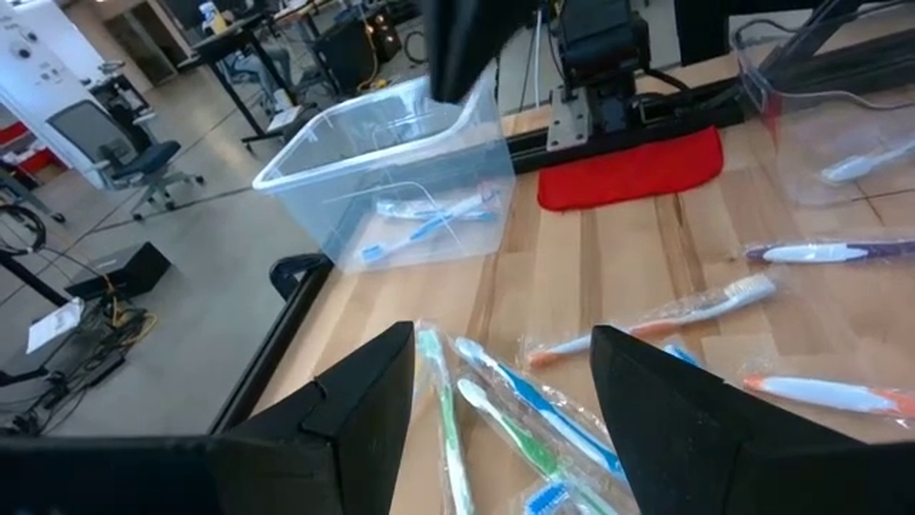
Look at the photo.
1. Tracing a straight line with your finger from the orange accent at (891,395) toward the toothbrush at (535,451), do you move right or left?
left
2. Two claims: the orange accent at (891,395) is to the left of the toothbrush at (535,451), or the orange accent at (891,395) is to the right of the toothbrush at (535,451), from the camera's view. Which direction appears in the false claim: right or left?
left
